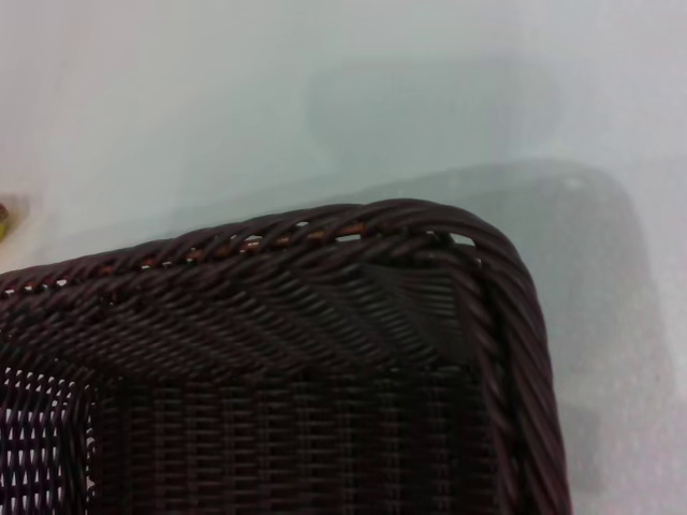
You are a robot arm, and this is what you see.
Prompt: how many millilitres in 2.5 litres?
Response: 2.5 litres is 2500 millilitres.

Prompt: Does the spot at (382,182) lie beyond 71 cm of the camera? True or false?
Response: false

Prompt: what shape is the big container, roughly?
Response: Rectangular with rounded corners

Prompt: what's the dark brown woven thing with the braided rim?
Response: It's an empty-looking wicker-style basket.

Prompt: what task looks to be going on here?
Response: Unclear, maybe placing something in a basket

